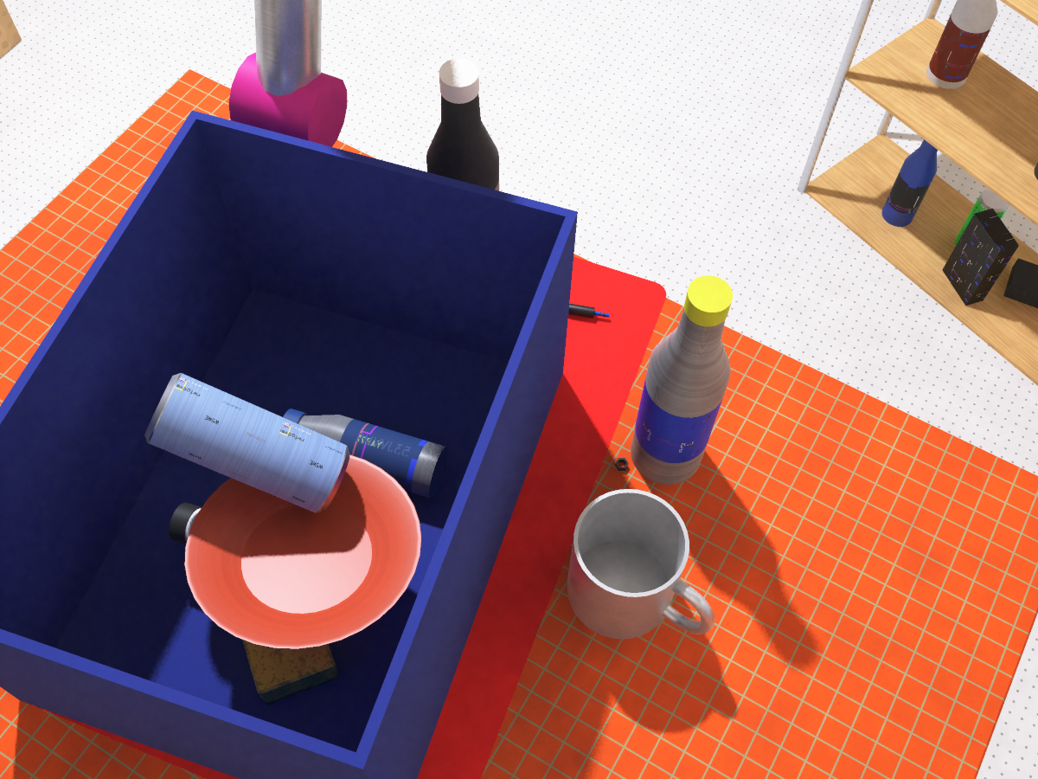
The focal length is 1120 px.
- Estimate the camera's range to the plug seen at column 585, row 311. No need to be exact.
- about 999 mm
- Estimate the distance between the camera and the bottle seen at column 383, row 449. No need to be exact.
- about 885 mm
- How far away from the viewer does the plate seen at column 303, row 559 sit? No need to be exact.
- about 793 mm
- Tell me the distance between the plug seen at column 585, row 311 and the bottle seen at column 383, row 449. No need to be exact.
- about 234 mm
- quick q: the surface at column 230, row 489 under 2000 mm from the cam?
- yes
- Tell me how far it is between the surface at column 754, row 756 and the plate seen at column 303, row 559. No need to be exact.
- about 358 mm
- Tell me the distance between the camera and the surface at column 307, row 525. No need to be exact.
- about 812 mm
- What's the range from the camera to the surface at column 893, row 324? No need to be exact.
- about 2035 mm
